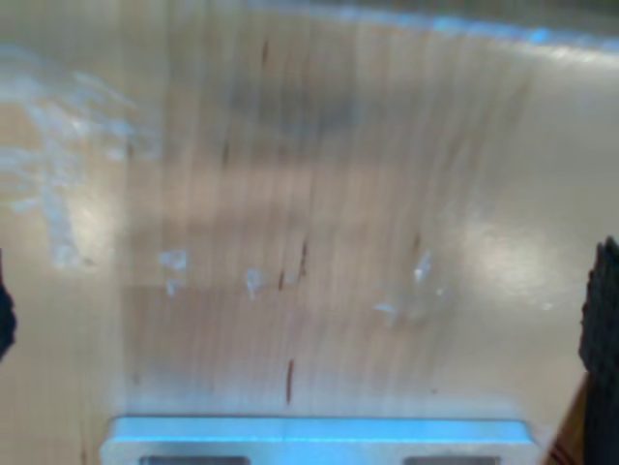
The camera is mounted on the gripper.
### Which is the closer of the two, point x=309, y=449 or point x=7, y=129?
I'd say point x=7, y=129.

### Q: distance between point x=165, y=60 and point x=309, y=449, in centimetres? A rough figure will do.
11 centimetres or so.

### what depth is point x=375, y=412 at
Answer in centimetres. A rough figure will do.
Looks like 17 centimetres.

